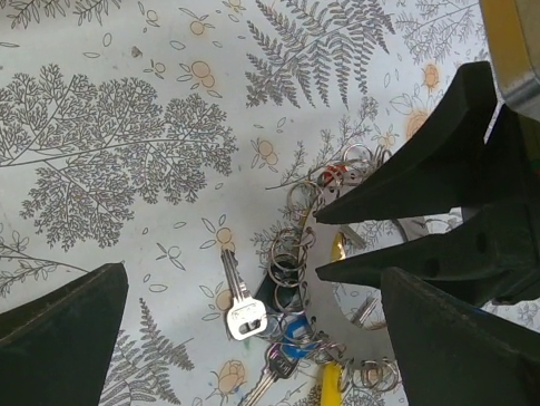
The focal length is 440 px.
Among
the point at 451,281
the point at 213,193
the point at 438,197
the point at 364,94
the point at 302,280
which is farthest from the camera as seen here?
the point at 364,94

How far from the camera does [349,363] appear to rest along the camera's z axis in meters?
0.287

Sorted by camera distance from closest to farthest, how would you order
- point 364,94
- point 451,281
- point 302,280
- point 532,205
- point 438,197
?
point 532,205 → point 451,281 → point 438,197 → point 302,280 → point 364,94

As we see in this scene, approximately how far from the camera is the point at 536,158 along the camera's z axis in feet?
0.482

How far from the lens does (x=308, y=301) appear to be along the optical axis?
0.892 ft

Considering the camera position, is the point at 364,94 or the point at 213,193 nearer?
the point at 213,193

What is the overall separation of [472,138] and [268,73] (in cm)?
14.1

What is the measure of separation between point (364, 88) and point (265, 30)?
3.48 inches

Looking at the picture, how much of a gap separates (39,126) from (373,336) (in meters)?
0.243

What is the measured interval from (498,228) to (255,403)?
175 millimetres

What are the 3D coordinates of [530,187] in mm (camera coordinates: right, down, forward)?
(85, -5, 144)

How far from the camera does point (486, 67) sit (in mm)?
165

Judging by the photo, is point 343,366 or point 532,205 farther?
point 343,366

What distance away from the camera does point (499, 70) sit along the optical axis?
0.352ft

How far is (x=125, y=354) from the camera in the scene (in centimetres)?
21.4

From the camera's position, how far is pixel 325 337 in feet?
0.912

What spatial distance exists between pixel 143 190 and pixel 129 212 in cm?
1.4

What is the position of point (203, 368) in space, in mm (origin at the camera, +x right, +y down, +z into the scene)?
(-37, 91, 236)

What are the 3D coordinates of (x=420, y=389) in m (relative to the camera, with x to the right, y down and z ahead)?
(0.040, 0.049, 0.113)

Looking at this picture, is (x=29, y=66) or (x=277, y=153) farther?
(x=277, y=153)

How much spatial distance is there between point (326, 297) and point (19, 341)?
0.218m

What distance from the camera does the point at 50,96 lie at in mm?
206

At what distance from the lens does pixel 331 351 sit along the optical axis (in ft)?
0.917
